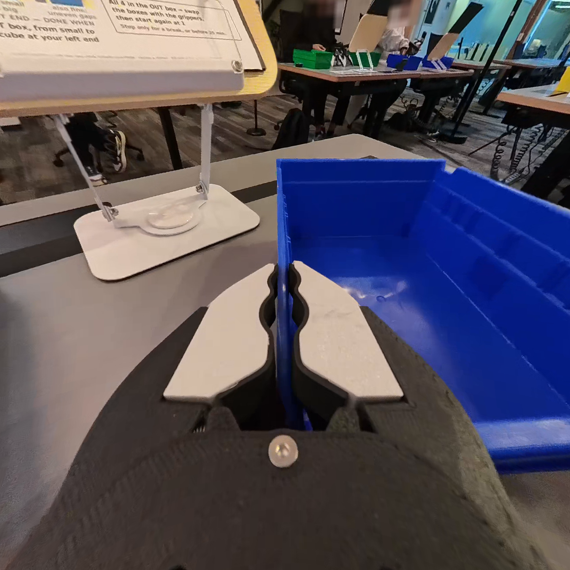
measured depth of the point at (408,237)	336 mm.
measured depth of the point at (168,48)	228 mm.
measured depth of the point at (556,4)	4368 mm.
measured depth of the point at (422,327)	222 mm.
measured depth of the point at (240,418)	72 mm.
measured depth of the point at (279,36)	2441 mm.
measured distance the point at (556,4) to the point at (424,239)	8063 mm.
